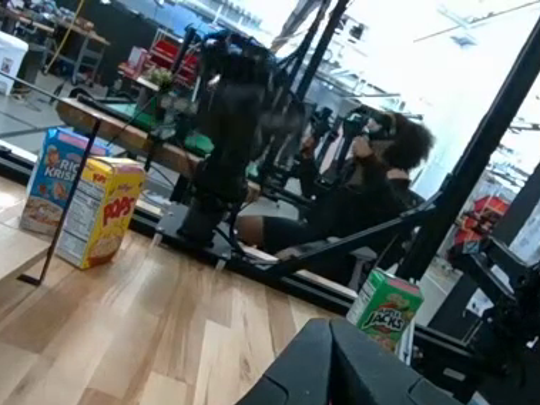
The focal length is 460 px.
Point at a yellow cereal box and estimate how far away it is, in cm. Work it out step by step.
Position in the image: (103, 204)
Edges: (80, 266), (118, 159)
Size in pixels = √((118 - 80)² + (266 - 159)²) = 114 px
Real size ≈ 13.4 cm
Depth = focal length · real size / size in pixels = 460 · 13.4 / 114 = 54.1 cm
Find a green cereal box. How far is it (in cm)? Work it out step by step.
Position in the image: (381, 314)
Edges: (359, 294), (409, 322)
Size in pixels = √((409 - 359)² + (322 - 294)²) = 57 px
Real size ≈ 8.4 cm
Depth = focal length · real size / size in pixels = 460 · 8.4 / 57 = 67.8 cm
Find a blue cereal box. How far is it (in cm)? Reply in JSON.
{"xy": [52, 178], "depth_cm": 55.3}
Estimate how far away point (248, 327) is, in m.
0.608
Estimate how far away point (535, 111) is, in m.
4.250
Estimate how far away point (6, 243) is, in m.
0.426
